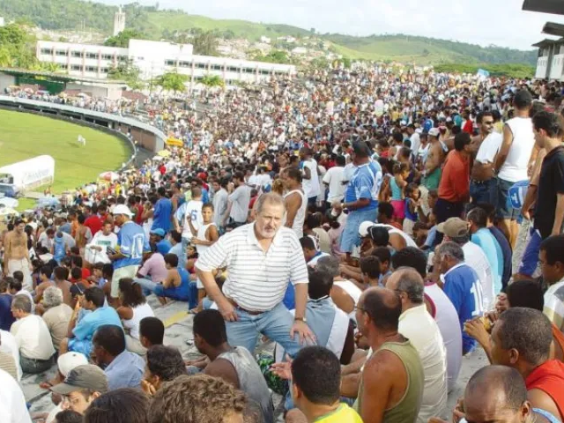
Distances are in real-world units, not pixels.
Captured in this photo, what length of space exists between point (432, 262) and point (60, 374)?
3587 millimetres

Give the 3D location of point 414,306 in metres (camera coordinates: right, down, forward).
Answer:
(0.88, 0.63, 4.79)

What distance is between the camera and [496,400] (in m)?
2.95

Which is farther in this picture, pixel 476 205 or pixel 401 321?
pixel 476 205

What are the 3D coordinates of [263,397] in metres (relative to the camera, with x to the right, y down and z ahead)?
(-0.12, 1.13, 4.42)

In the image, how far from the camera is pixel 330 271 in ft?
20.8

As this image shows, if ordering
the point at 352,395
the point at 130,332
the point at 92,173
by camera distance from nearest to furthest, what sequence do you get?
1. the point at 352,395
2. the point at 130,332
3. the point at 92,173

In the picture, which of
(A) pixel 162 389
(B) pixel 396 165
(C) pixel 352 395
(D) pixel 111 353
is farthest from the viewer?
(B) pixel 396 165

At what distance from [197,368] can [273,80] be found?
201 ft

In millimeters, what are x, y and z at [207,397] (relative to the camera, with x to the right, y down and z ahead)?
(-247, 615, 2409)

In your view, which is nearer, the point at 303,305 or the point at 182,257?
the point at 303,305

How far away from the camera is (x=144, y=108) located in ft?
254

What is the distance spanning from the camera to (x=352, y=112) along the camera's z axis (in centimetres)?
3656

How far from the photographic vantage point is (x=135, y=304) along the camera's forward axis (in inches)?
298

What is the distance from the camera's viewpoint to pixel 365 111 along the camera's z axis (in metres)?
34.8

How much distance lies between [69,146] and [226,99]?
1855 cm

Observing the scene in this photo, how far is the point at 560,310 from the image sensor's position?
4.72 m

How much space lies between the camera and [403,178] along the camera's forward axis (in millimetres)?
10710

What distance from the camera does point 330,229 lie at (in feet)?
35.1

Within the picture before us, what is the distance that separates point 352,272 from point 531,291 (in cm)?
311

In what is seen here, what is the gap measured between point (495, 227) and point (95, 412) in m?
5.29

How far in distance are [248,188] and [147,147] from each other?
55695mm

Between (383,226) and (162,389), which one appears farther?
(383,226)
